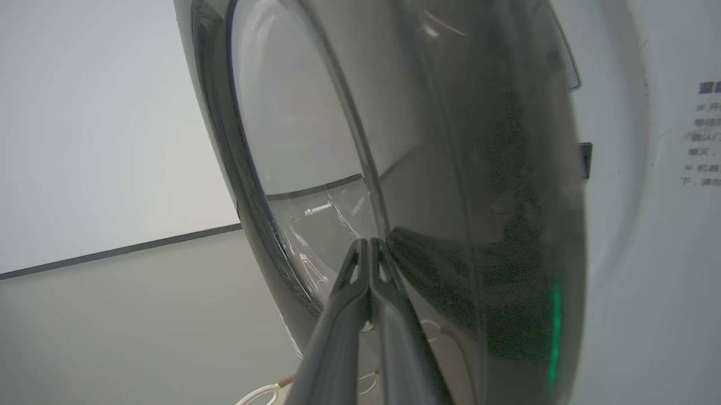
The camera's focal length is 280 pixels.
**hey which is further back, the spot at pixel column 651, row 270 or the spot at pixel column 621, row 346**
the spot at pixel column 621, row 346

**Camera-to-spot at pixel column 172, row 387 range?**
61.3 centimeters

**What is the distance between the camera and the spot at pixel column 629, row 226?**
13.5 centimeters

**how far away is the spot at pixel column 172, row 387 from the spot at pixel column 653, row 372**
82.2 centimeters

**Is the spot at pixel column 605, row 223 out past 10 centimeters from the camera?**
yes

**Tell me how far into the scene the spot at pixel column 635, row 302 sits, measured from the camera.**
13.8 centimeters

